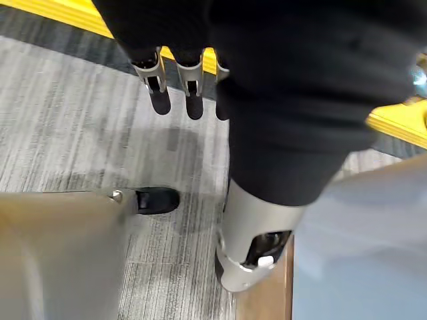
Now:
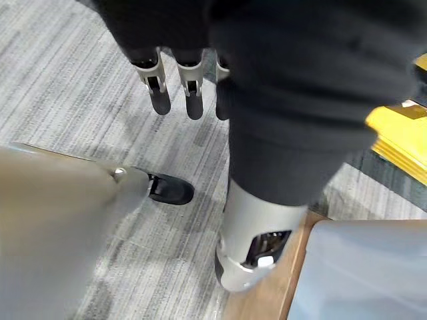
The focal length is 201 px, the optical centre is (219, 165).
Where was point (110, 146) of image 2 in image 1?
[82, 174]
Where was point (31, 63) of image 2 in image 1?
out of view
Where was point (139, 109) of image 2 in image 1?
[102, 130]
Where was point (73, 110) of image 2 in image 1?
[33, 148]
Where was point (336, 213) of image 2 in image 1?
hidden
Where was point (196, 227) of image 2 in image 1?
[191, 229]
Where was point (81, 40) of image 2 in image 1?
[22, 75]
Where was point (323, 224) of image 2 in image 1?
hidden
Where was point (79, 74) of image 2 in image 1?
[29, 110]
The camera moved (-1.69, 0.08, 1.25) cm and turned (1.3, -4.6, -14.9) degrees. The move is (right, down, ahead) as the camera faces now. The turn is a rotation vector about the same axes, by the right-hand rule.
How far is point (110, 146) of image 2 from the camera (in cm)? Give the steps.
Match in image 1: (82, 174)
Lens distortion: small
Corrected for the turn = (82, 174) rotated by (-1.3, 4.6, 14.9) degrees = (106, 146)
Shift in x = 106 - 110 = -4 px, too small to triangulate
Depth by eye ≈ 52.7 cm
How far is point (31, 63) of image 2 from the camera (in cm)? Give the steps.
Match in image 1: out of view, so can't triangulate
Depth by eye ≈ 52.4 cm
